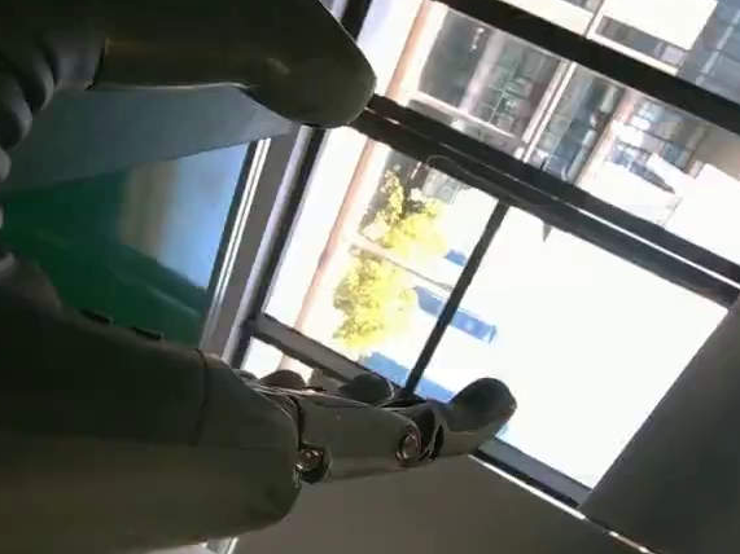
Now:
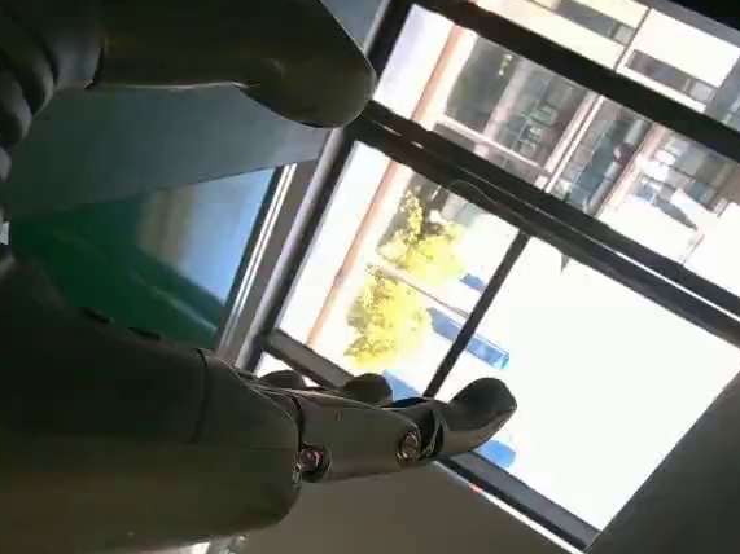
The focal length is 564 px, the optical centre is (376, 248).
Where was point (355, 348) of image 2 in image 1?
[344, 331]
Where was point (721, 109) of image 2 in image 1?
[693, 71]
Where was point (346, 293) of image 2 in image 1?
[331, 275]
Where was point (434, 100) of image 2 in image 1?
[408, 76]
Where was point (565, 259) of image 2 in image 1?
[547, 228]
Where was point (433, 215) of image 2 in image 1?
[414, 193]
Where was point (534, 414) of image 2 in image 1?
[523, 383]
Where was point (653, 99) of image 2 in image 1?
[626, 64]
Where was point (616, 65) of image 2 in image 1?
[586, 32]
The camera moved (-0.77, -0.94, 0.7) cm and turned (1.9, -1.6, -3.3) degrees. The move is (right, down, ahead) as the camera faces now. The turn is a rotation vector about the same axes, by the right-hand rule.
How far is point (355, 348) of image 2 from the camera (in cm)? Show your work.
Same point in image 1: (344, 331)
Lens distortion: small
With the camera's turn undone = (344, 331) rotated by (-1.9, 1.6, 3.3) degrees = (354, 349)
Disparity in x = 354 - 355 = -1 px, too small to triangulate
Depth: about 285.0 cm
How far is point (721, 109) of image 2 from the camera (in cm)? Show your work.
Same point in image 1: (693, 71)
Lens distortion: small
With the camera's turn undone = (693, 71) rotated by (-1.9, 1.6, 3.3) degrees = (720, 108)
Disparity in x = 720 - 721 = -1 px, too small to triangulate
Depth: about 213.2 cm
